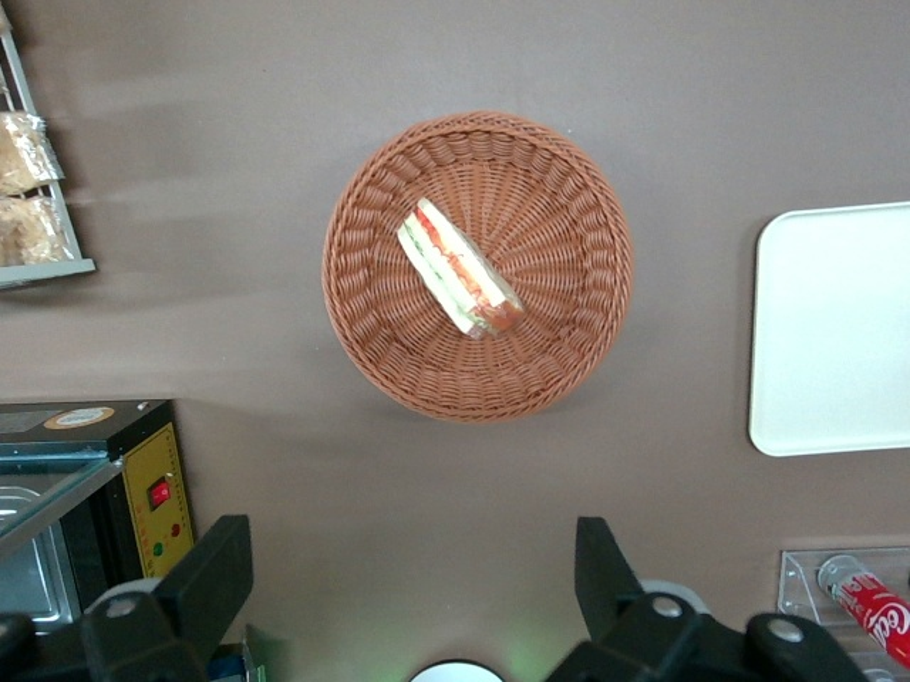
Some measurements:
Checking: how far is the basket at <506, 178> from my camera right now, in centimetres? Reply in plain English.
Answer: The scene depth at the basket at <506, 178> is 54.1 centimeters.
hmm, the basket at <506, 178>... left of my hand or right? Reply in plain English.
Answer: From the hand's current position, the basket at <506, 178> is to the right.
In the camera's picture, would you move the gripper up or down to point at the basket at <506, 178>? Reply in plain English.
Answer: To face the basket at <506, 178> head-on, the arm should shift in its camera frame up.
